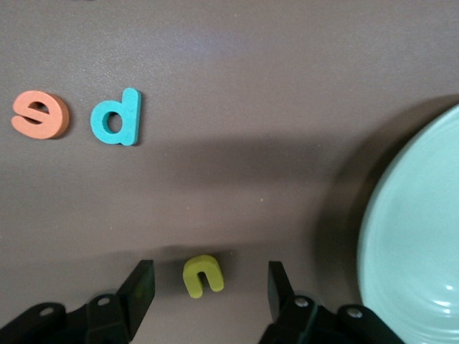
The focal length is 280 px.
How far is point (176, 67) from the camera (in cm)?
15.7
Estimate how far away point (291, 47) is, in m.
0.160
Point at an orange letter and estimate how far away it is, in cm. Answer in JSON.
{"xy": [40, 115], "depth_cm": 14.8}
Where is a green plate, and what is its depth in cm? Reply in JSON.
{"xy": [416, 237], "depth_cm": 18.5}
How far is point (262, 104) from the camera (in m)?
0.165
